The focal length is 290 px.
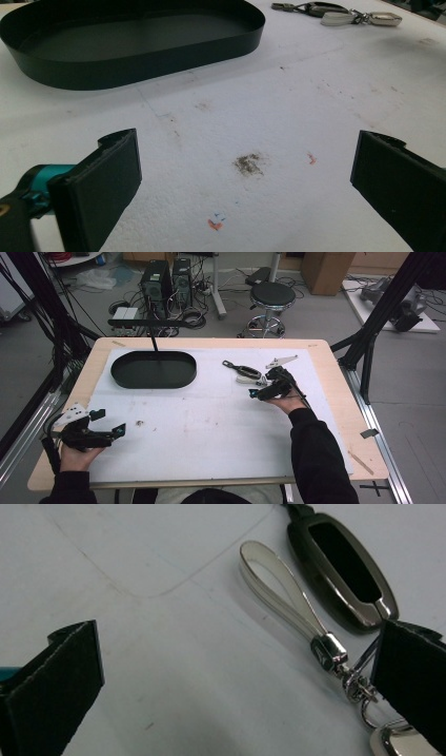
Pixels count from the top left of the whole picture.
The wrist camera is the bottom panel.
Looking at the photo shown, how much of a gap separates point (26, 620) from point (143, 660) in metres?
0.084

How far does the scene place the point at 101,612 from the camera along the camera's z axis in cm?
17.4

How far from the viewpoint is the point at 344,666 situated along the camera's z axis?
14.6cm

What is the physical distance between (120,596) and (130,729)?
0.271ft

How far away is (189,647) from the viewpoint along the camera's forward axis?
0.162 m

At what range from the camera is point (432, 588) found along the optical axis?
17.9 centimetres

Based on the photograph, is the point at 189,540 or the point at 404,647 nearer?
the point at 404,647

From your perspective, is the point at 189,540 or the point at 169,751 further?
the point at 189,540

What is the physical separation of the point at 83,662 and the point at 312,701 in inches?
4.42

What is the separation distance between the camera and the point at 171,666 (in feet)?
0.516

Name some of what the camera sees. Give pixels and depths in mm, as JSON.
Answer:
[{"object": "white loop strap", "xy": [296, 612], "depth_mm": 157}]

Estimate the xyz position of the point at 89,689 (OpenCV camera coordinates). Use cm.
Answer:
(-4.0, 1.8, 8.3)

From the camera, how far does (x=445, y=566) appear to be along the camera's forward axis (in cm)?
18.7

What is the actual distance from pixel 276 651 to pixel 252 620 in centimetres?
2.3

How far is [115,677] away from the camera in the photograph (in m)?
0.154

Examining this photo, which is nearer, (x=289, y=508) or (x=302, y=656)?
(x=302, y=656)

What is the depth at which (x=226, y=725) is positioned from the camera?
0.143 metres

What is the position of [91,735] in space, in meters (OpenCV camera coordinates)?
(-0.066, 0.053, 0.141)
